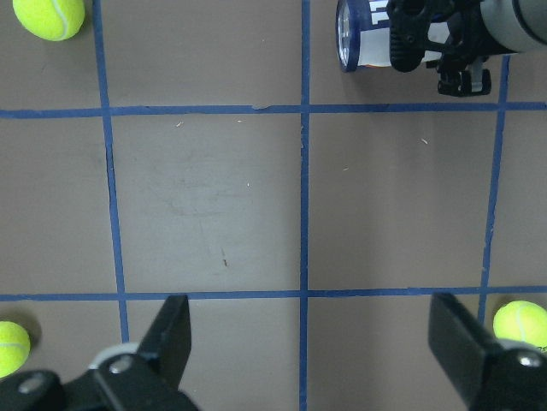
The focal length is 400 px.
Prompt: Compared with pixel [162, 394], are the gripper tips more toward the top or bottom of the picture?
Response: top

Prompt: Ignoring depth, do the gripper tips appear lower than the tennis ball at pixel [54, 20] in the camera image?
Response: yes

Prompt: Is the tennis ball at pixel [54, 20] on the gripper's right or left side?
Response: left

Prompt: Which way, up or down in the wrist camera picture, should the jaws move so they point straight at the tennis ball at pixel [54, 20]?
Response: up

